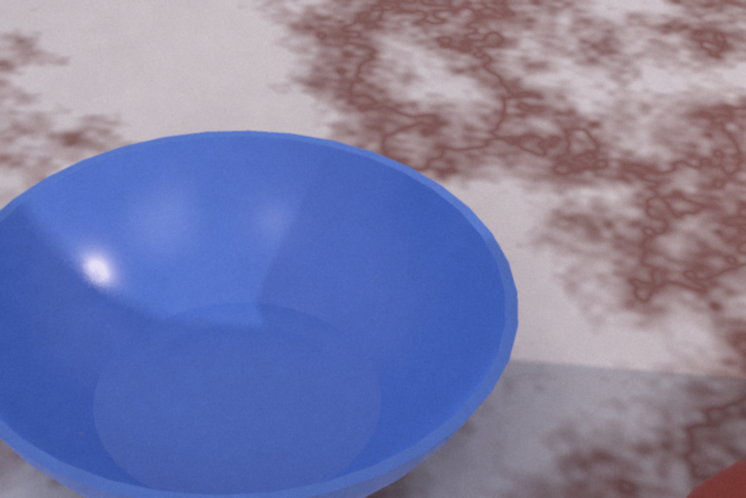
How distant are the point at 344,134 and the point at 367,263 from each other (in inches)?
3.53

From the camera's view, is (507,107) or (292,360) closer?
(292,360)

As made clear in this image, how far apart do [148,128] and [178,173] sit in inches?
3.11

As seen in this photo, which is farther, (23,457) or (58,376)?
(58,376)

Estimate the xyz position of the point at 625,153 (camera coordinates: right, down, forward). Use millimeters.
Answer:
(82, -31, 451)

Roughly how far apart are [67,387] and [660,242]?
180mm

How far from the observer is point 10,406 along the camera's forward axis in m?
0.319

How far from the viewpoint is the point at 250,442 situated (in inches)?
13.38

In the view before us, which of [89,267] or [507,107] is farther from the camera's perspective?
[507,107]

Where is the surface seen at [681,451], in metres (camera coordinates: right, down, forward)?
(0.077, 0.051, 0.348)

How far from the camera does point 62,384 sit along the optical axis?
1.132 feet

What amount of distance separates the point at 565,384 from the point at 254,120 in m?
0.150

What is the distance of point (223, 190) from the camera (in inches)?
15.05

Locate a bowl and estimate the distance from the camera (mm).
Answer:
[244, 319], 375 mm

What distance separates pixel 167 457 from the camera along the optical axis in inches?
13.19

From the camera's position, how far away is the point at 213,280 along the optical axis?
1.248 feet

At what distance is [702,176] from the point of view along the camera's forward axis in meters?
0.443

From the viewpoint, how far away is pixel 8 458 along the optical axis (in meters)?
0.338
